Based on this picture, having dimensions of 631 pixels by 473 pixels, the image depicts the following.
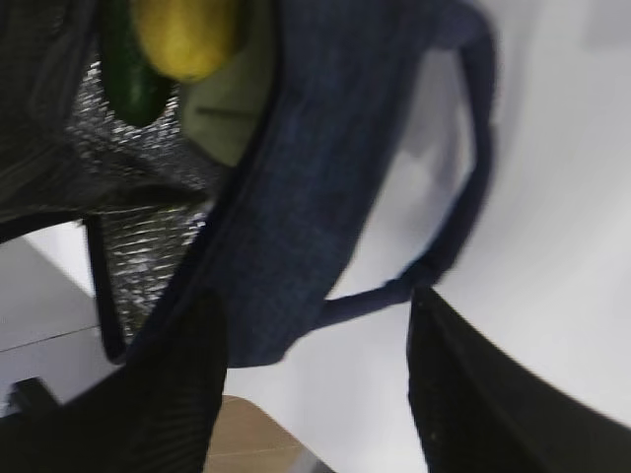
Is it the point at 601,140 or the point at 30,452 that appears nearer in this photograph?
the point at 30,452

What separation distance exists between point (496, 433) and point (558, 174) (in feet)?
0.627

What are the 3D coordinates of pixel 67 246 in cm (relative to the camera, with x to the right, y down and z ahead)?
(-19.2, 2.2, 37.4)

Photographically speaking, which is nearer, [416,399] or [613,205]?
[416,399]

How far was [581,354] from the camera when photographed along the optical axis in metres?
0.236

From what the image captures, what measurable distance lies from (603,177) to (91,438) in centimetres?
22.9

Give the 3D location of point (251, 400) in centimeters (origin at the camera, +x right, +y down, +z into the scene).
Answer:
(-4.3, 12.0, 32.1)

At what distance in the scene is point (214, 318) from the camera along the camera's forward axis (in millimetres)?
105

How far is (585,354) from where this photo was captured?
23.5 centimetres

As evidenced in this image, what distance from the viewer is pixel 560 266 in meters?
0.234

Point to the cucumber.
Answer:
(133,74)

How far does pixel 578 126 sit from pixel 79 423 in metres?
0.228

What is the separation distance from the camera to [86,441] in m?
0.061

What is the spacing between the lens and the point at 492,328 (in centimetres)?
25.1

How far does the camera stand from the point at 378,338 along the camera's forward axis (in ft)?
0.913

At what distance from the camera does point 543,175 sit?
0.231 m

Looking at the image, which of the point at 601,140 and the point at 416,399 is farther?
the point at 601,140

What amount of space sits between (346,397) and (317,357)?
2.9 centimetres
